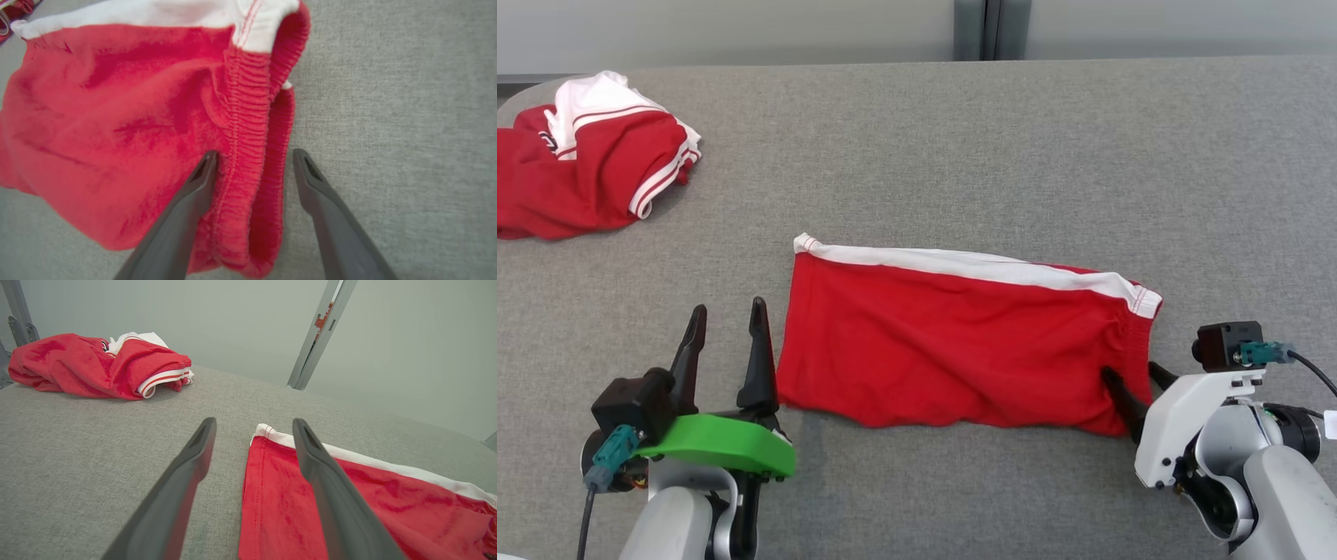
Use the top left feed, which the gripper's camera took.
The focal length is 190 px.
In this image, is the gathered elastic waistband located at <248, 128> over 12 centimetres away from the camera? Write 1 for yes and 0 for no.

0

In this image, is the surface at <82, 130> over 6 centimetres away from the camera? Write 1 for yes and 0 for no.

1

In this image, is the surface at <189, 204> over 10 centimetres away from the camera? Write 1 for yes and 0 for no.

0

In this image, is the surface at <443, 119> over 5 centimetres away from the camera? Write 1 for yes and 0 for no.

1

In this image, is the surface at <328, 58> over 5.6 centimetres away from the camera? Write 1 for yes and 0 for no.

1

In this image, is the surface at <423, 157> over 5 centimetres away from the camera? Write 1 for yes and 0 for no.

1

